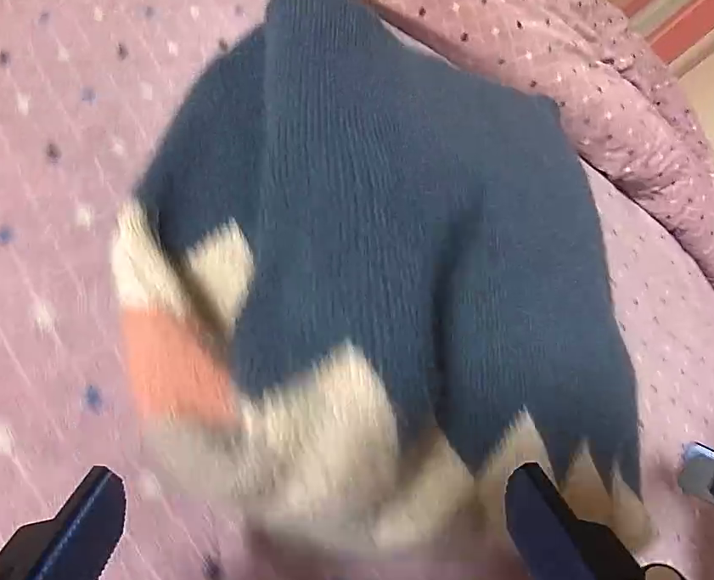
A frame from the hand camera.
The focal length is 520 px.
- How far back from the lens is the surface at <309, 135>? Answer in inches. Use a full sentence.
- Seen from the camera, the surface at <309, 135> lies at a depth of 7.1in.
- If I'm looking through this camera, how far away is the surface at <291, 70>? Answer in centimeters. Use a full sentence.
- Relative to the camera, the surface at <291, 70> sits at a depth of 19.8cm.
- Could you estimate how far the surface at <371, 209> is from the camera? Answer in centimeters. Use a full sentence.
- The surface at <371, 209> lies at roughly 17.0cm from the camera.
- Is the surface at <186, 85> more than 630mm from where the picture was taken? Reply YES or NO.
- NO
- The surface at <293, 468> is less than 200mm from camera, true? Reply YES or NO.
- YES
